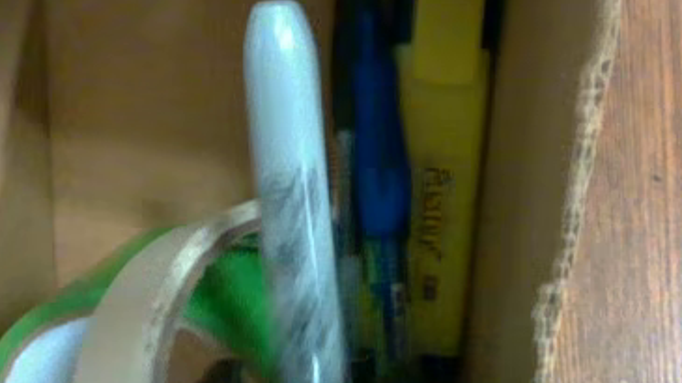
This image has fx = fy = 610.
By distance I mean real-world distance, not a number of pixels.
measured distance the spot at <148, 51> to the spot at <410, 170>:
84 mm
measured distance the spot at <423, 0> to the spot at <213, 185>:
81 mm
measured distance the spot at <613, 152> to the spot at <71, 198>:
159 mm
